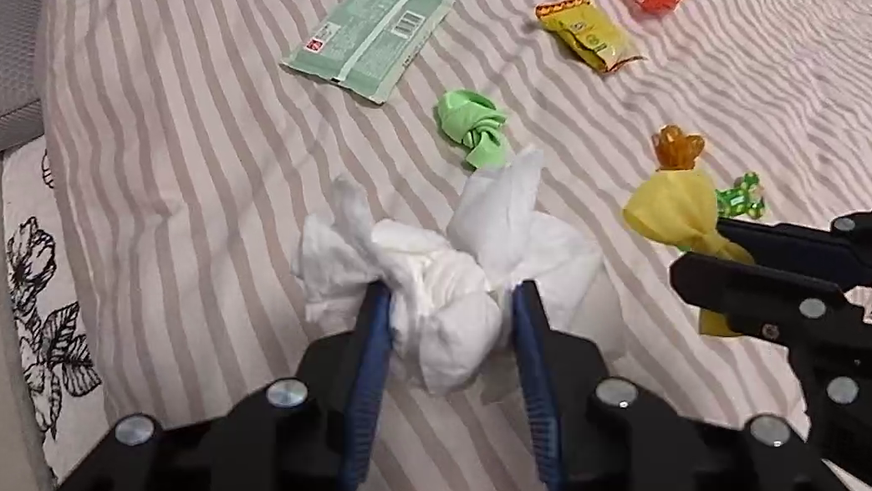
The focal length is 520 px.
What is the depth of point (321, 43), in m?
0.379
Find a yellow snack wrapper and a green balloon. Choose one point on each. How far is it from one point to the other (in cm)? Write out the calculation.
Yellow snack wrapper: at (588, 32), depth ≈ 40.2 cm
Green balloon: at (471, 125), depth ≈ 34.3 cm
Offset in the image plane ≈ 12.9 cm
Depth offset = 40.2 - 34.3 = 5.9 cm
Straight-line distance = sqrt(offset in the image plane^2 + depth offset^2) = sqrt(12.9^2 + 5.9^2) = 14.2 cm
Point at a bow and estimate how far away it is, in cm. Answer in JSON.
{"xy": [667, 207], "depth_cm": 14.5}
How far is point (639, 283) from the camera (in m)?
0.292
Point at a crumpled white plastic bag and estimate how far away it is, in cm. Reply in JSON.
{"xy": [441, 270], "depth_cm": 12.3}
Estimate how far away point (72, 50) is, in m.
0.321
